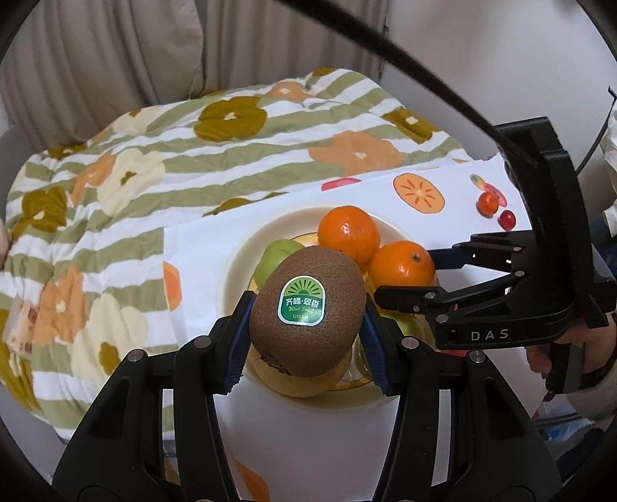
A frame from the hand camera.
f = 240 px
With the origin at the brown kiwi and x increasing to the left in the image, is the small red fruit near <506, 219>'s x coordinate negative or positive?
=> Negative
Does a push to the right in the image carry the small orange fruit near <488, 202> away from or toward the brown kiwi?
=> Away from
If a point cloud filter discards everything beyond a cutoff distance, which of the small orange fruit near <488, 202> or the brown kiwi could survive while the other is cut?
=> The brown kiwi
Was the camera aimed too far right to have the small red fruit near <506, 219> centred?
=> No
